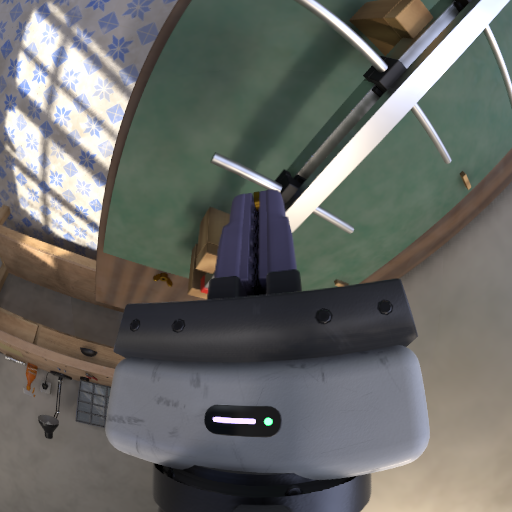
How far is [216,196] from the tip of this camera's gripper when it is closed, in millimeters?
158

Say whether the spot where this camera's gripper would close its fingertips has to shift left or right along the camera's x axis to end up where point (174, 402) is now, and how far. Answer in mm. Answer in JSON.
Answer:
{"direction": "left", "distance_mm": 26}

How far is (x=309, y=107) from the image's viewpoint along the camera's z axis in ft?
0.643

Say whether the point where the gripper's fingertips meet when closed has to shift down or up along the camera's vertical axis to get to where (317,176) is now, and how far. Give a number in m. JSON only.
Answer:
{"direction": "up", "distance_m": 0.032}

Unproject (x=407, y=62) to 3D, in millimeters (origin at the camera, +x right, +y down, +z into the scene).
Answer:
(102, -130, 98)

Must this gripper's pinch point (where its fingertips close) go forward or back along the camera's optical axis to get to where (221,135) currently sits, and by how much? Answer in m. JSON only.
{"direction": "forward", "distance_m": 0.084}

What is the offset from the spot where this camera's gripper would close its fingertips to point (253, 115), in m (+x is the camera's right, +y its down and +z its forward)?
(-0.006, -0.114, 0.071)

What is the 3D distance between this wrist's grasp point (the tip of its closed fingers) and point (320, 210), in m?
0.076

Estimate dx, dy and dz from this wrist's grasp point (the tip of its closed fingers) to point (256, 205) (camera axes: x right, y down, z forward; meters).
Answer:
(-0.004, -0.004, -0.014)

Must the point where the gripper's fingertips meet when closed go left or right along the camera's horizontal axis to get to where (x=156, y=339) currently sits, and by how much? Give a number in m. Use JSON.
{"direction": "left", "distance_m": 0.035}

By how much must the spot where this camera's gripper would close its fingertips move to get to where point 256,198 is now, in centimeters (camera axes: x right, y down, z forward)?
(-0.4, -0.8, -1.4)

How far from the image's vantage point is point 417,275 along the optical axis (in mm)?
452

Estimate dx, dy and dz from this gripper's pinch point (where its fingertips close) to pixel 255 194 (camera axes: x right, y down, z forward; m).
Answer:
(-0.004, -0.010, -0.013)

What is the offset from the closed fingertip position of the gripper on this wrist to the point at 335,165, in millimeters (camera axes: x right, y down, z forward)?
(48, -38, 12)

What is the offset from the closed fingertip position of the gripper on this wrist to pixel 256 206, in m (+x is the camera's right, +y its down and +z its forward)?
(-0.004, -0.004, -0.013)

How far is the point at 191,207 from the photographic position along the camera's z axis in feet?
0.915

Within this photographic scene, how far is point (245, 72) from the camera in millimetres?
166
